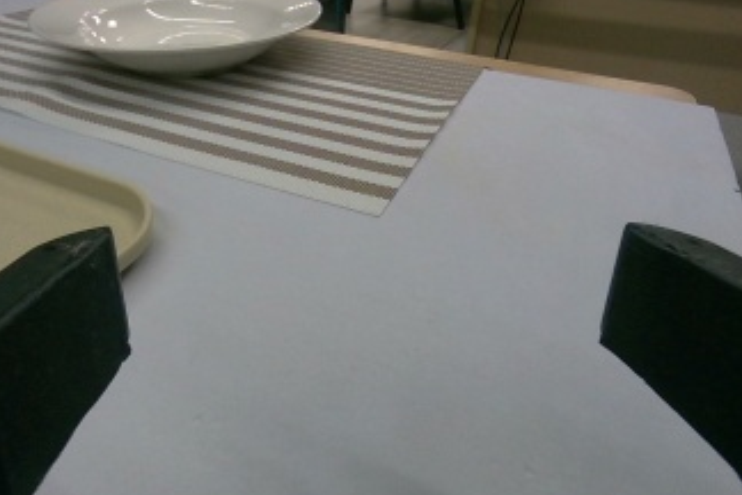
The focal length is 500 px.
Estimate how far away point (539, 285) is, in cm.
19.3
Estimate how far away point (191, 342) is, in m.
0.171
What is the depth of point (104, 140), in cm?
28.3
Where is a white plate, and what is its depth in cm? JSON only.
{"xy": [193, 26], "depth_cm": 43.1}
